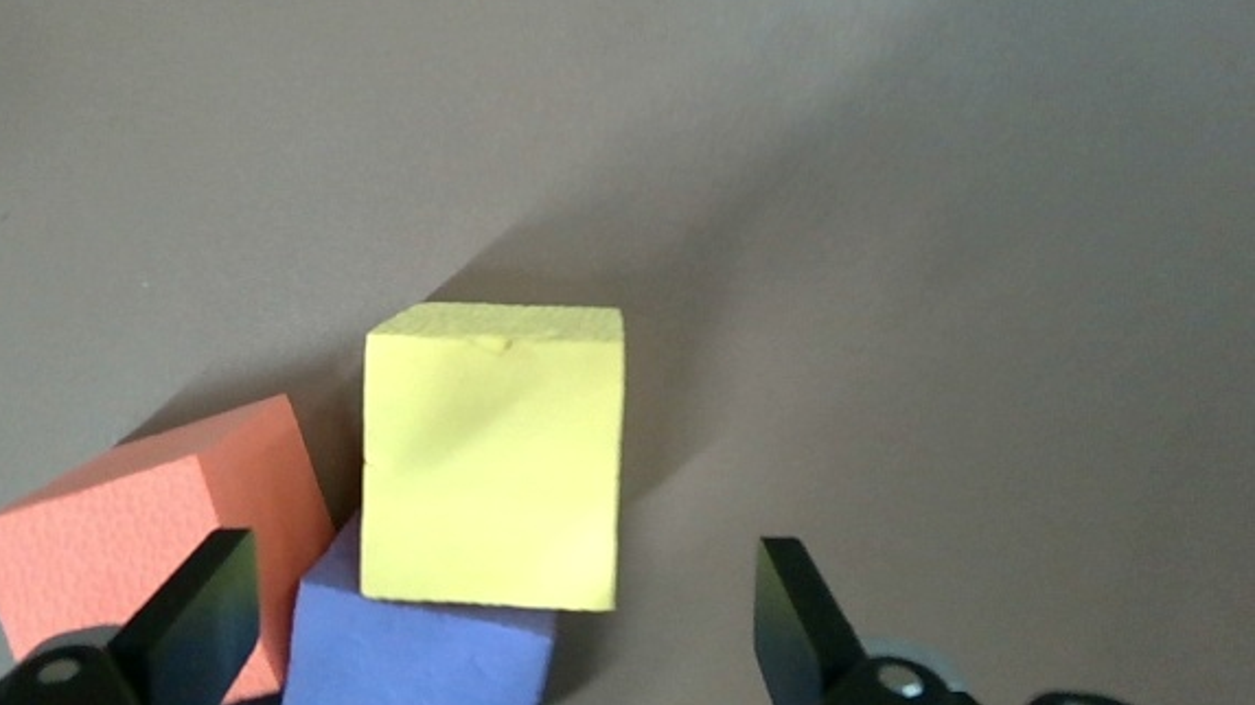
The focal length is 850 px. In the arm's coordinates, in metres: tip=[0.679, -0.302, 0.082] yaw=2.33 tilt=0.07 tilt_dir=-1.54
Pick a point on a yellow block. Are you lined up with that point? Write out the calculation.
Yellow block: at (493, 403)
Where the gripper would land: (521, 530)
Offset right in the image ≈ -0.005 m
Offset up in the image ≈ 0.030 m
Image right, in the arm's axes = (cos(yaw), sin(yaw)) = (cos(2.33), sin(2.33)) = (-0.688, 0.725)
Image up, in the arm's axes = (-sin(yaw), cos(yaw)) = (-0.725, -0.688)
Move = offset right * image right + offset up * image up = -0.005 * (-0.688, 0.725) + 0.030 * (-0.725, -0.688) = (-0.018, -0.024) m
New position = tip + move = (0.679, -0.302) + (-0.018, -0.024) = (0.661, -0.326) m
Length of the move = sqrt((-0.018)^2 + (-0.024)^2) = 0.030 m
Lined up (within 0.02 m)? 0.030 >= 0.02, so no
